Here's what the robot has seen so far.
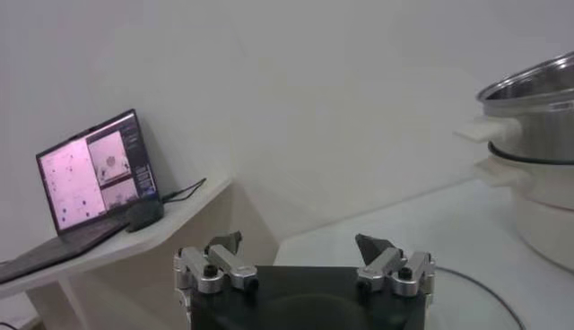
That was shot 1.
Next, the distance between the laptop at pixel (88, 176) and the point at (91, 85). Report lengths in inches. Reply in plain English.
9.4 inches or so.
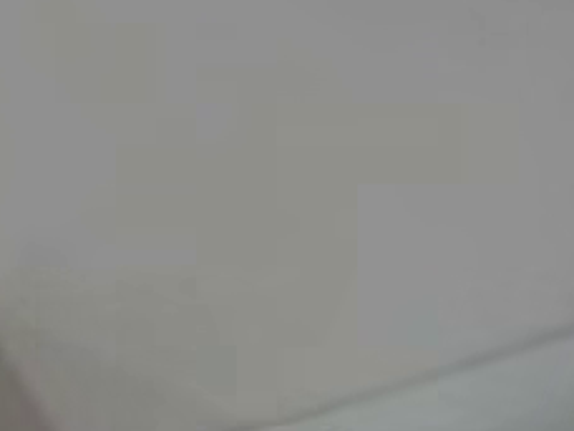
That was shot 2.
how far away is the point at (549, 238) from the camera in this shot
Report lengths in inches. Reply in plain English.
28.5 inches.
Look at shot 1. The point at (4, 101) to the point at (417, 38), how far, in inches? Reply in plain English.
roughly 42.9 inches
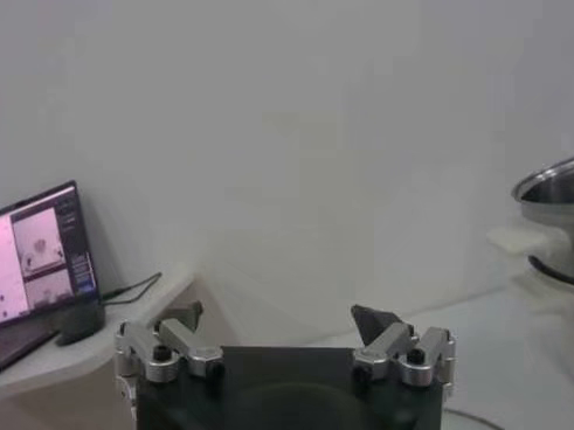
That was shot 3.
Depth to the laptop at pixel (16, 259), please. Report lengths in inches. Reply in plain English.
About 29.6 inches.
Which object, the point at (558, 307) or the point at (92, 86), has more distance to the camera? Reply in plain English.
It's the point at (92, 86).
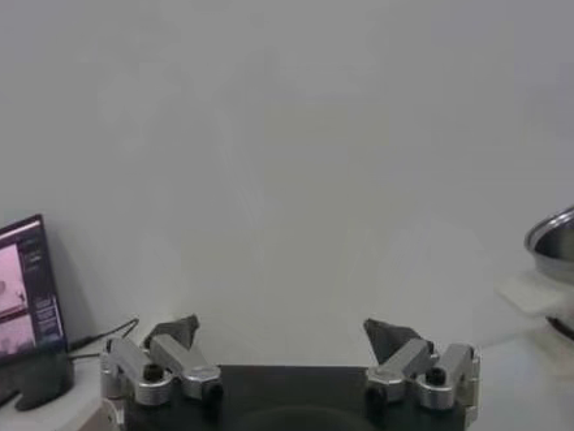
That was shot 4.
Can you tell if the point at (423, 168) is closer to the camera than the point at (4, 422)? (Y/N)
N
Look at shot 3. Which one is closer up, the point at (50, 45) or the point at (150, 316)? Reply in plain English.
It looks like the point at (150, 316) is nearer.
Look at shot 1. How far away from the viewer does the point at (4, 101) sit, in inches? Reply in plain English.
I'd say 32.3 inches.
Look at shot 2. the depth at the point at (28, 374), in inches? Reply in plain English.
The camera is 28.7 inches from the point at (28, 374).
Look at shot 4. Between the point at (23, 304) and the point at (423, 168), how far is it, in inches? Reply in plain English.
Straight line: 27.9 inches.
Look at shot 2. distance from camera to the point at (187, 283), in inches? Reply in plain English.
That's 28.3 inches.
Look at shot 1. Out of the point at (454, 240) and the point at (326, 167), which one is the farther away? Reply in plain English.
It's the point at (326, 167).
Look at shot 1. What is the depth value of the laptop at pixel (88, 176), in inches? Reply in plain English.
Maybe 30.8 inches.
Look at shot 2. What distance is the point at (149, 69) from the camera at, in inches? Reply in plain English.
It's 27.0 inches away.
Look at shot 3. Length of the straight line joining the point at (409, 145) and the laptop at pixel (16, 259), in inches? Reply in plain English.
About 31.4 inches, straight-line.
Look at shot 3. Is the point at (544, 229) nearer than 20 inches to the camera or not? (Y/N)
Y
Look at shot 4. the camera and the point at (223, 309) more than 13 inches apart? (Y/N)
Y
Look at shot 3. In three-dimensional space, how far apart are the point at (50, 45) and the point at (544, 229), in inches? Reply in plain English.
I get 33.6 inches.
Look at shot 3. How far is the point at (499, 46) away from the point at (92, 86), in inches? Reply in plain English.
About 28.3 inches.
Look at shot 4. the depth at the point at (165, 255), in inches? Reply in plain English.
Depth: 28.9 inches.
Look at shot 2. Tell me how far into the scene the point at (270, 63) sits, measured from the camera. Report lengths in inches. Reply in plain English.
The point at (270, 63) sits about 27.1 inches away.
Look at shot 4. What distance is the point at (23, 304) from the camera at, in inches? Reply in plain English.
Maybe 28.2 inches.
